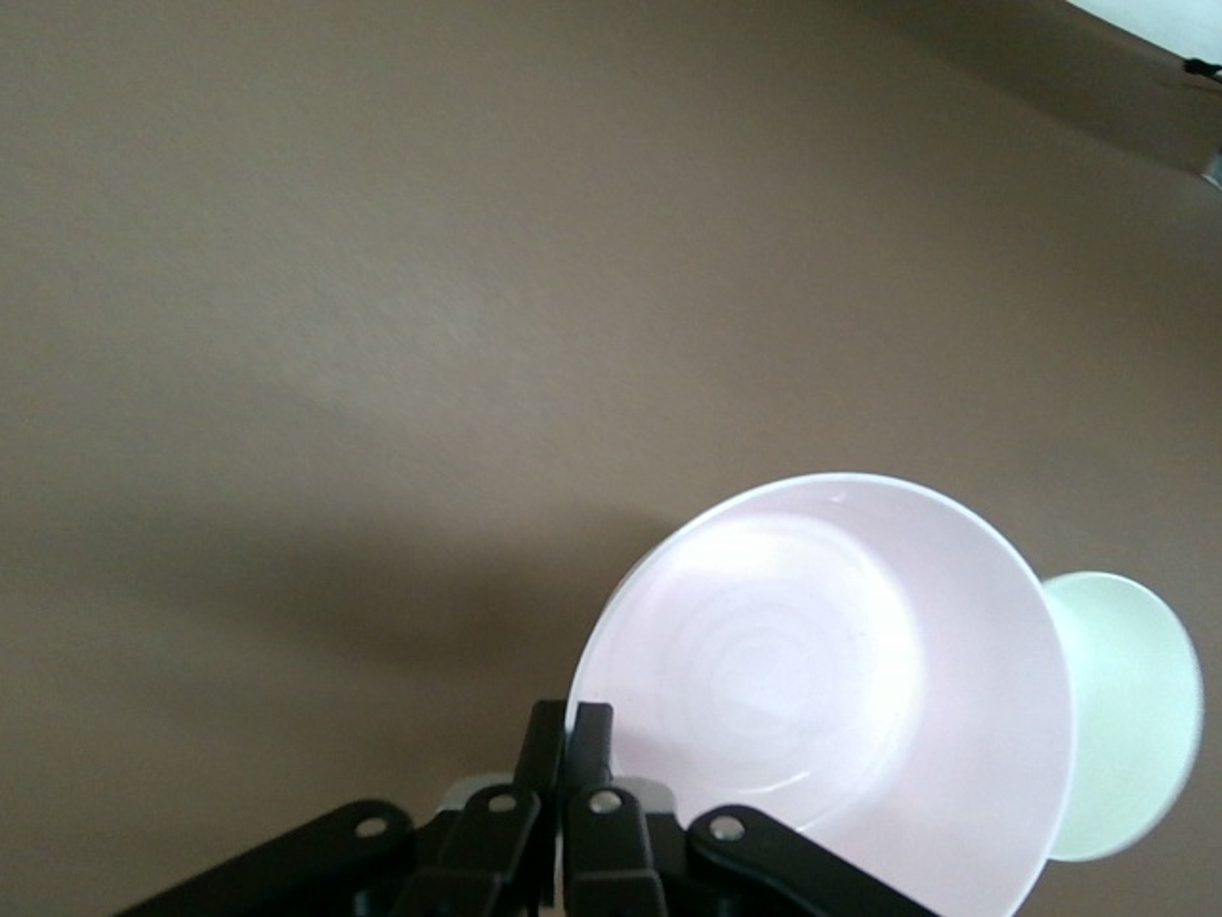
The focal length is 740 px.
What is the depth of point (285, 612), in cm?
26.6
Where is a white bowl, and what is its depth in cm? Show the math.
Position in the image: (1131, 711)
Opposite edges: (1121, 578), (1129, 846)
Span in the image = √((1129 − 1121)² + (846 − 578)²) = 268 px
Real span ≈ 12.4 cm
Depth = focal length × real span ÷ span in the image = 740 × 12.4 ÷ 268 = 34.2 cm
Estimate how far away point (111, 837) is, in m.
0.254
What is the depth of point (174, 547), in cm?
25.7
